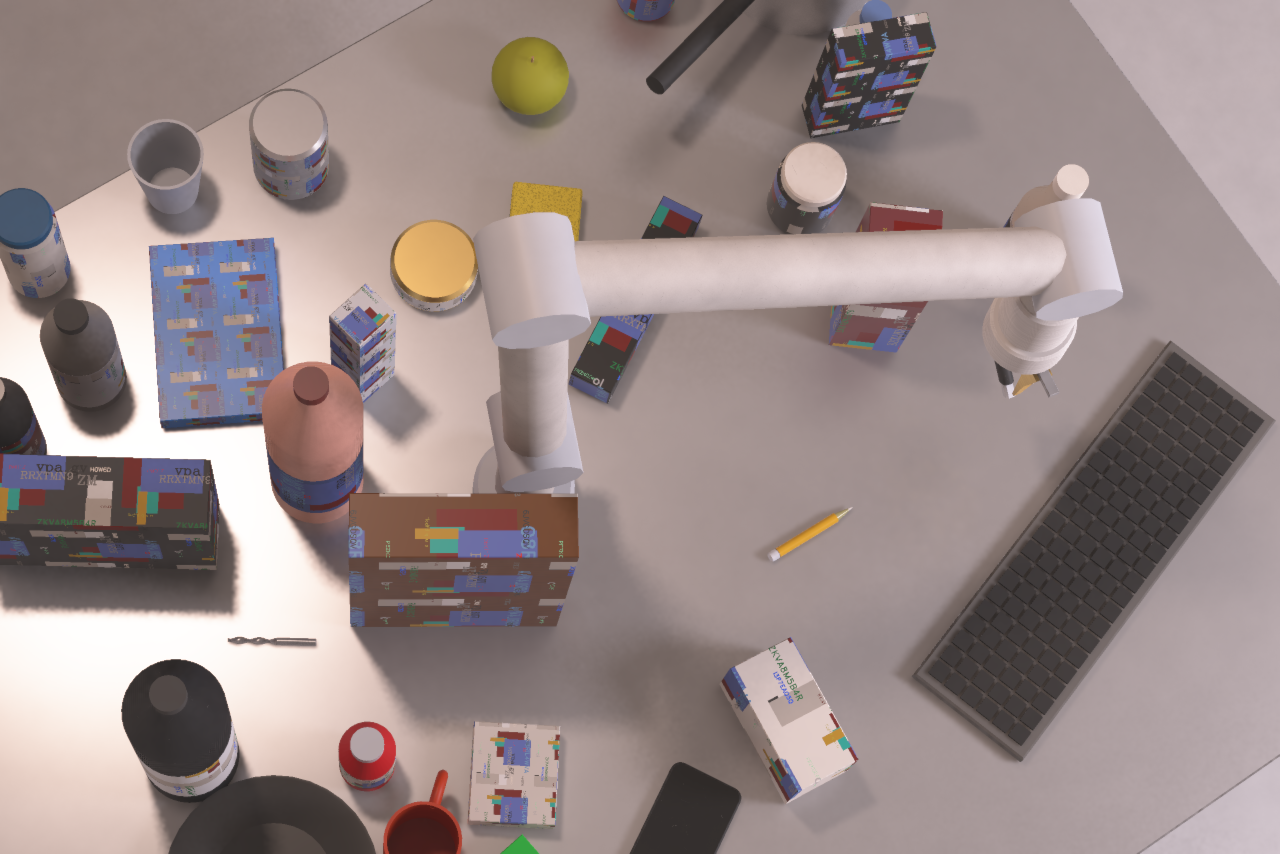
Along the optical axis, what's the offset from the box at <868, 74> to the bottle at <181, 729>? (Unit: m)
-0.36
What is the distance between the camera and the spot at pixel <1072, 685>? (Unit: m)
2.59
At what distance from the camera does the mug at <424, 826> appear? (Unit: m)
2.50
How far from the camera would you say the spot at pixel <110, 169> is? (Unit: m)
3.53
